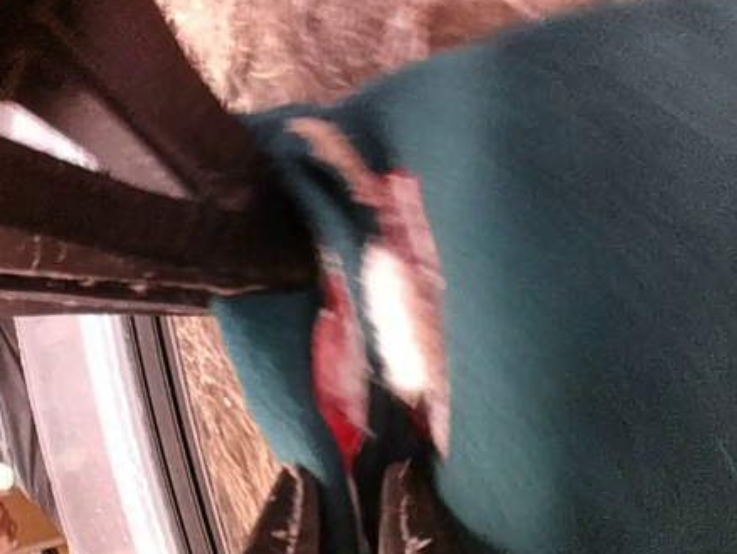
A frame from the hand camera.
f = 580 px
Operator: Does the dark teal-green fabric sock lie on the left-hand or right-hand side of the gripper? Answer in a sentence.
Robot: The dark teal-green fabric sock lies to the gripper's right.
